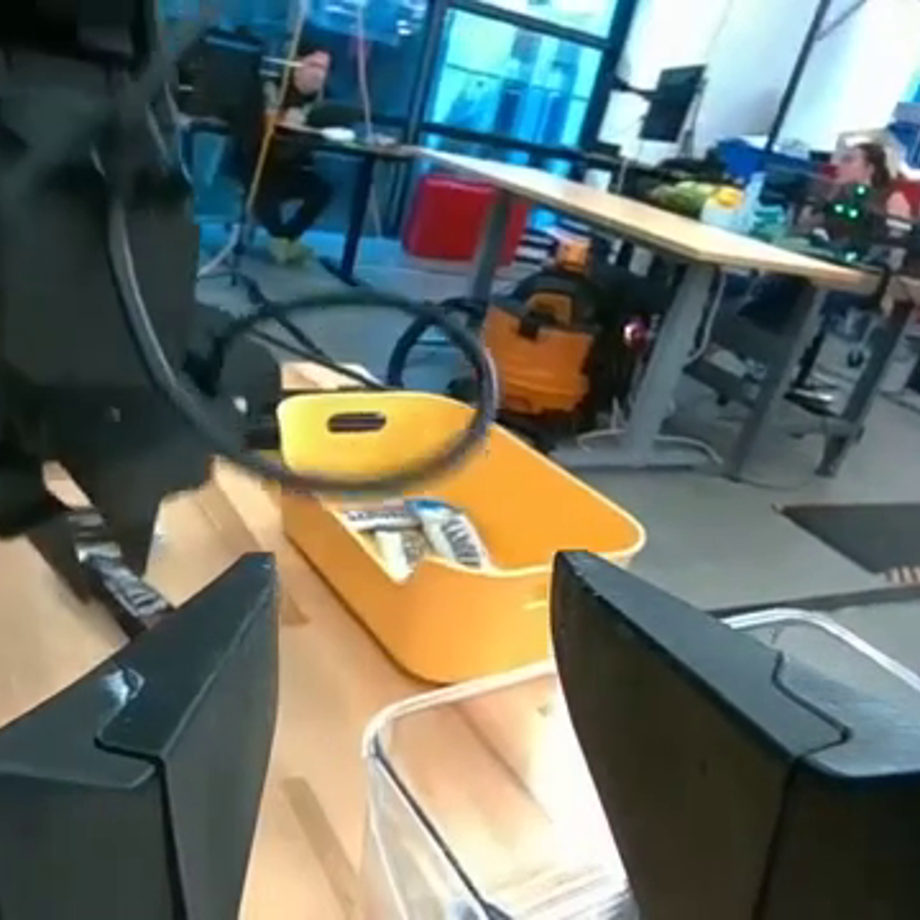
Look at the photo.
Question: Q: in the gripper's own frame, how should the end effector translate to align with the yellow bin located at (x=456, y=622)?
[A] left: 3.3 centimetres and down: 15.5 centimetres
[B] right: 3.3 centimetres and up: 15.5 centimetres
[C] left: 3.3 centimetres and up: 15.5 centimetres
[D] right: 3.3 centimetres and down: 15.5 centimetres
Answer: D

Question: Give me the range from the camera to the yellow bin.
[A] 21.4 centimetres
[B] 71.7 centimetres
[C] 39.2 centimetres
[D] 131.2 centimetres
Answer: C

